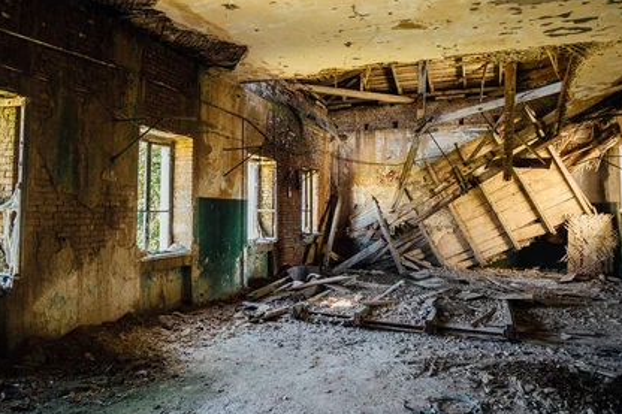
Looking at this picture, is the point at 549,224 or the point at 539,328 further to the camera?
the point at 549,224

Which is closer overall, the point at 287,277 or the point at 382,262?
the point at 287,277

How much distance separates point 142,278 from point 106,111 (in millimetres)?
1920

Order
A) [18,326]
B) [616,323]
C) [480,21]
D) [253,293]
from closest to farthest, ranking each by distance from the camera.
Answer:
[18,326] < [480,21] < [616,323] < [253,293]

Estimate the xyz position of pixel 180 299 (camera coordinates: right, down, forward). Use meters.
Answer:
(-1.69, 1.18, 5.97)

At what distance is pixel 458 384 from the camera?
12.6ft

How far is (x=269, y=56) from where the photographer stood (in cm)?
586

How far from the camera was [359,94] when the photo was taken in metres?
10.0

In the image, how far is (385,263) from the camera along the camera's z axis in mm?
9473

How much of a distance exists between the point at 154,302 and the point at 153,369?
164 cm

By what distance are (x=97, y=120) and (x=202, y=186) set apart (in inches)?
77.5

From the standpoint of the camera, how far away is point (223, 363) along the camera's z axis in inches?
167

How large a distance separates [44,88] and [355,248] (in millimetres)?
8056

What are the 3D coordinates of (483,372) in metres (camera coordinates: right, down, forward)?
(1.40, 1.35, 4.04)

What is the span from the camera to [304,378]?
13.0ft

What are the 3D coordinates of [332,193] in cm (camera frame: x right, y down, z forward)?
(49, -33, 1109)

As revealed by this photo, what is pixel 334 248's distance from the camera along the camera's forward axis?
11008mm

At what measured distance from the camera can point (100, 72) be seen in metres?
4.52

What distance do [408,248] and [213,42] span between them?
5875mm

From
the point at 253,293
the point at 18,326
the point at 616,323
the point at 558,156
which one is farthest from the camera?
the point at 558,156

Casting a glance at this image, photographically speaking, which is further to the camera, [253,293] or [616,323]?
[253,293]

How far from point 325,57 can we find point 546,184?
567 centimetres

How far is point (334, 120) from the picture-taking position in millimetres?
11645
